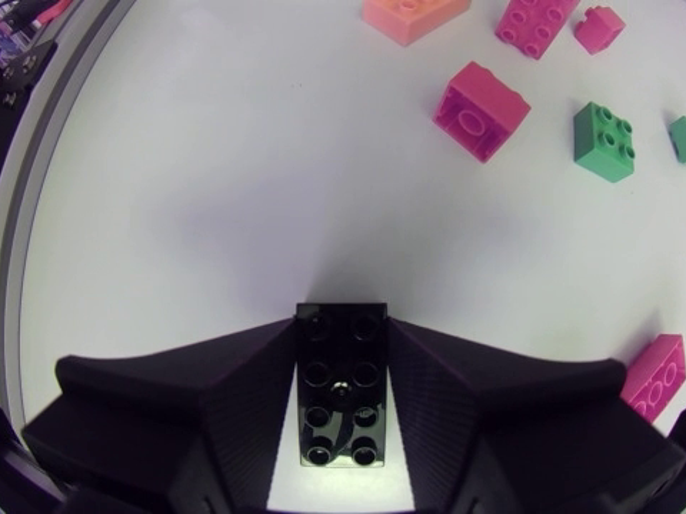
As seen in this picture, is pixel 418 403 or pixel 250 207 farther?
pixel 250 207

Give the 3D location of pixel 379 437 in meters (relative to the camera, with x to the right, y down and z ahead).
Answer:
(0.013, 0.064, 0.101)

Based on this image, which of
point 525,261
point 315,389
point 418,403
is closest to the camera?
point 418,403

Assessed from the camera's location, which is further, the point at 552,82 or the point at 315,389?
the point at 552,82

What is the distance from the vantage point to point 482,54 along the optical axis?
0.141m

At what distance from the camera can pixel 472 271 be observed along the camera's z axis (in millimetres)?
128

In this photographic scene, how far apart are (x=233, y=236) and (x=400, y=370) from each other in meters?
0.087

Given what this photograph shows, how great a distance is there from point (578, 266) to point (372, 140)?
115mm

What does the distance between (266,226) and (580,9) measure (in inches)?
11.40

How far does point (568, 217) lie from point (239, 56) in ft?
0.619

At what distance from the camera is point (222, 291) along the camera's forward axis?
130 mm

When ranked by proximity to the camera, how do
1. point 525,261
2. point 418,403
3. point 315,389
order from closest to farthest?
point 418,403 < point 315,389 < point 525,261

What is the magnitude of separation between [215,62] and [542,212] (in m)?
0.185

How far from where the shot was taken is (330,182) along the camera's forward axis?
134 millimetres

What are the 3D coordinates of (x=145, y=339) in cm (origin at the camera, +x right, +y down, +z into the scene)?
(-9.2, 3.9, 12.9)

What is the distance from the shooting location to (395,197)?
133 millimetres

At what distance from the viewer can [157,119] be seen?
0.142m

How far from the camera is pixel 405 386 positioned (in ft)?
0.280

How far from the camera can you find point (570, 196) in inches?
5.12

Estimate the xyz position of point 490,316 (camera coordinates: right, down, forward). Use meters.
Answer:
(0.062, 0.025, 0.125)

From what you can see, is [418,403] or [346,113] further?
[346,113]

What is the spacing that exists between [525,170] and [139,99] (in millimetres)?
211

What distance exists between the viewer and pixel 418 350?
7.5 centimetres
